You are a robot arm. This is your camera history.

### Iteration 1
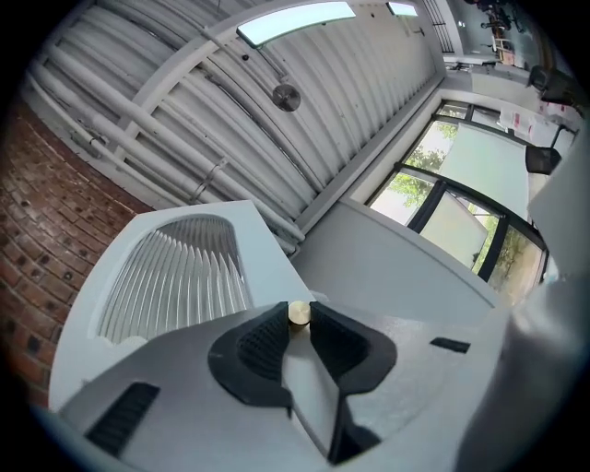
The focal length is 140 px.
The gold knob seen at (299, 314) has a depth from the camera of 0.1 metres.

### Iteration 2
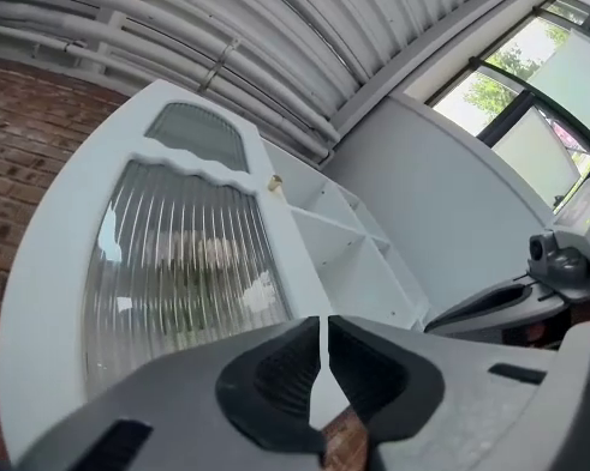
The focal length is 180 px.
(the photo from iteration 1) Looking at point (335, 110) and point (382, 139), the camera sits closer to point (335, 110).
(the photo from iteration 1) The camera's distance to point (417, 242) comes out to 0.9 metres.
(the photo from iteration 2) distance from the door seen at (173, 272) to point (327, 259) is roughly 0.6 metres
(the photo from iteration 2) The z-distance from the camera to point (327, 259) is 0.7 metres.
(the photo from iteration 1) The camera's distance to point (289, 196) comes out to 1.6 metres.
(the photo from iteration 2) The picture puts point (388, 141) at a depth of 1.2 metres.
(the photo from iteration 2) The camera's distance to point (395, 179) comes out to 1.1 metres.
